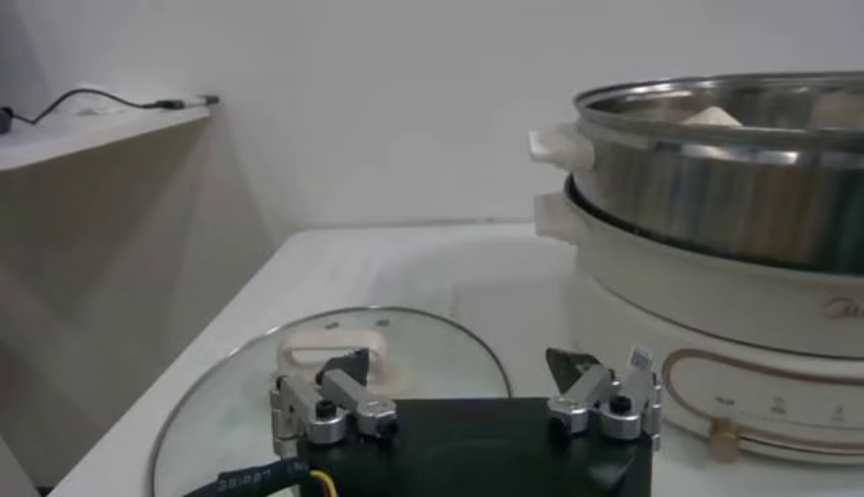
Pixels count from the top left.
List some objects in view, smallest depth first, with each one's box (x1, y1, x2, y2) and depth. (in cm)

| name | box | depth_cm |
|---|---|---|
| stainless steel steamer pot | [531, 73, 864, 274] | 22.4 |
| white electric cooker | [536, 192, 864, 465] | 26.6 |
| glass pot lid | [150, 308, 512, 497] | 36.4 |
| white shelf | [0, 108, 209, 172] | 47.7 |

